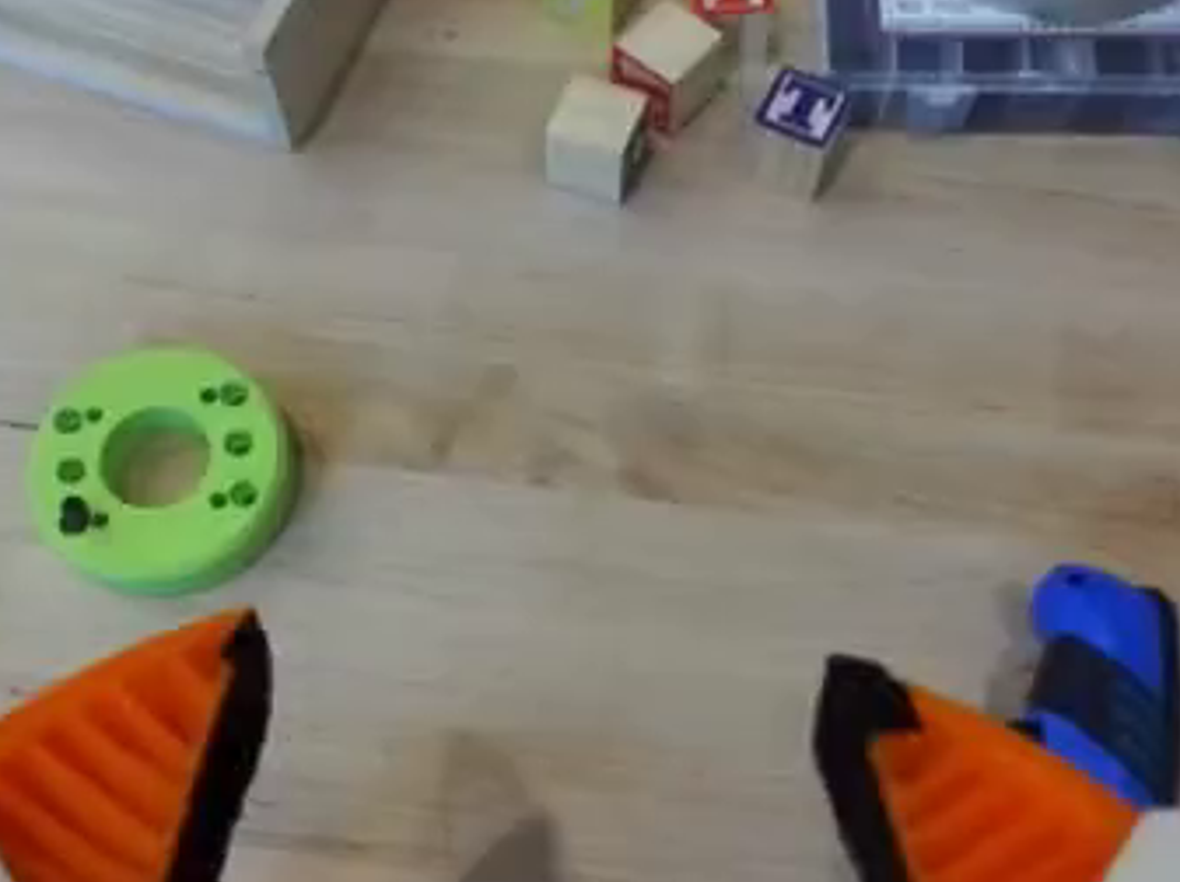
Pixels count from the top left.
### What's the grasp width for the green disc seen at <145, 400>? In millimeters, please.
It measures about 90 mm.

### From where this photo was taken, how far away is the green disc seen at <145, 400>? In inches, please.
Roughly 17.4 in from the viewpoint.

